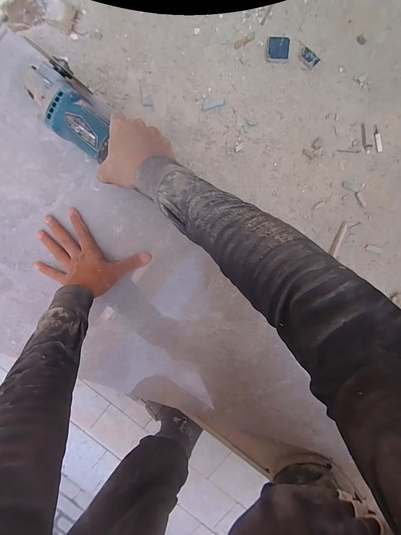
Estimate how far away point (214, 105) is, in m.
0.471
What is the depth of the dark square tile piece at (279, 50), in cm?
45.2
